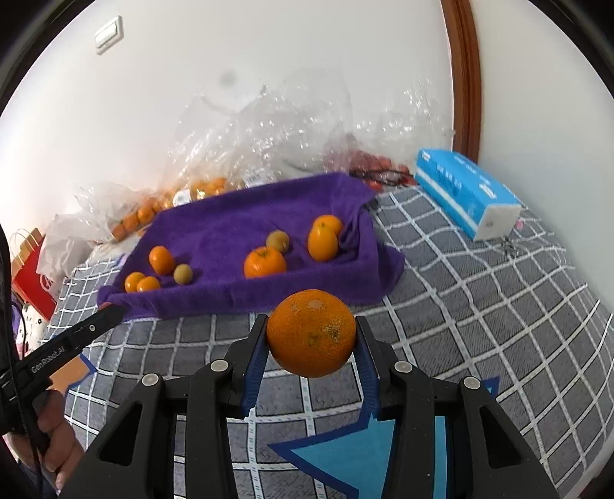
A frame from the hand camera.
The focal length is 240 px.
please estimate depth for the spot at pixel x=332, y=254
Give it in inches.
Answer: The spot at pixel x=332, y=254 sits about 9.4 inches away.
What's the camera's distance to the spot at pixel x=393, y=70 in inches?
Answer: 14.2 inches, roughly.
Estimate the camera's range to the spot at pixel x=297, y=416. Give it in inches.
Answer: It's 5.6 inches away.
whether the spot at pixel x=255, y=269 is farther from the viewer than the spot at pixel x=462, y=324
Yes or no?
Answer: yes
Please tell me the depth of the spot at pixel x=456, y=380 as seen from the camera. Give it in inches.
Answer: It's 5.3 inches away.
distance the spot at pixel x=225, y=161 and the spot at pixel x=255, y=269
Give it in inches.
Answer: The distance is about 11.4 inches.
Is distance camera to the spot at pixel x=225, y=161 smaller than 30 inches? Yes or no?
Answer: yes
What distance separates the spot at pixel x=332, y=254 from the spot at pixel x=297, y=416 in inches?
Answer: About 6.1 inches, straight-line.
